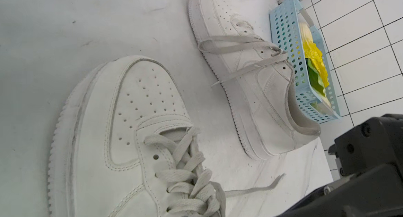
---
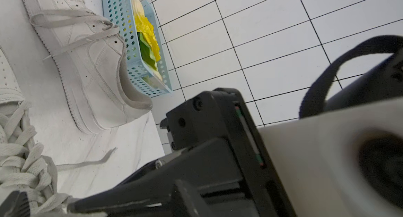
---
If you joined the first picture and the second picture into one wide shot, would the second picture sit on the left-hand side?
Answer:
No
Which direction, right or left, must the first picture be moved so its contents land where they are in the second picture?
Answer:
Left
